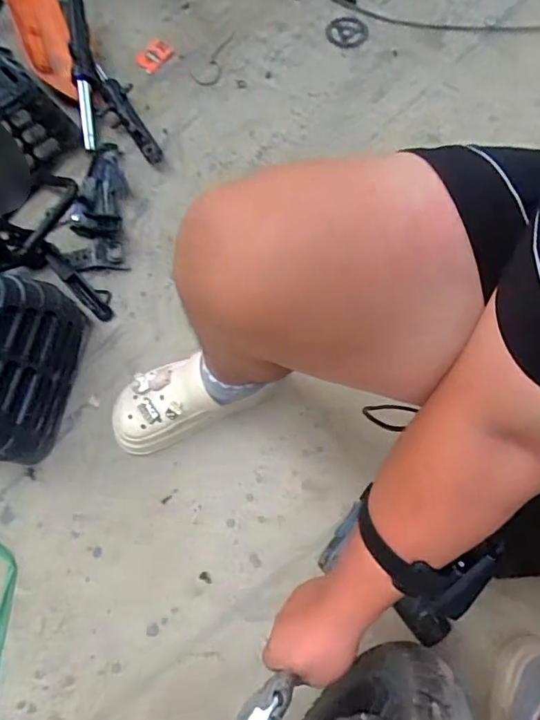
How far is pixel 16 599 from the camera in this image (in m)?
0.726

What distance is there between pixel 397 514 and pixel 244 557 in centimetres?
44.1

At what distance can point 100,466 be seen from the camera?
0.786 meters

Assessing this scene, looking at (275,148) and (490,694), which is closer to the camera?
(490,694)

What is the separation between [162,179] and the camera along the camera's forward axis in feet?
3.101

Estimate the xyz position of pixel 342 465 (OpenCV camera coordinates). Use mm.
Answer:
(112, 163, 781)

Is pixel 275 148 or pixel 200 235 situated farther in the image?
pixel 275 148

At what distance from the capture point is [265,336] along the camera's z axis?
0.338 m

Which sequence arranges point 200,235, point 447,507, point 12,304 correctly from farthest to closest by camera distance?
1. point 12,304
2. point 447,507
3. point 200,235

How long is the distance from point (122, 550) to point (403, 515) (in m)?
0.529

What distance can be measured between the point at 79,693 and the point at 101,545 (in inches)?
7.56

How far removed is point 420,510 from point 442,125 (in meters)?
0.931

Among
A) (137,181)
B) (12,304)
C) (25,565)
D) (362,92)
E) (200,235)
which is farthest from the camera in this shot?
(362,92)

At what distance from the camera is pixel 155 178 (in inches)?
37.04

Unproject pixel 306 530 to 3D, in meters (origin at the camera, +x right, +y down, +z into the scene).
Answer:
(0.056, 0.256, 0.760)

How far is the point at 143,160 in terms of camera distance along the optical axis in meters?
0.935

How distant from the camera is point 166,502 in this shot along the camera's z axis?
76.8 cm

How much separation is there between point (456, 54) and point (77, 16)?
795mm

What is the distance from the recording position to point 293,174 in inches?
12.40

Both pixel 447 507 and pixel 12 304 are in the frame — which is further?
pixel 12 304

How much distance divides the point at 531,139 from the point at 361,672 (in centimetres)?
106.1

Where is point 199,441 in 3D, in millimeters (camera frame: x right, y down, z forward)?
(-110, 129, 795)

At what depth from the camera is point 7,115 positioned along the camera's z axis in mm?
890
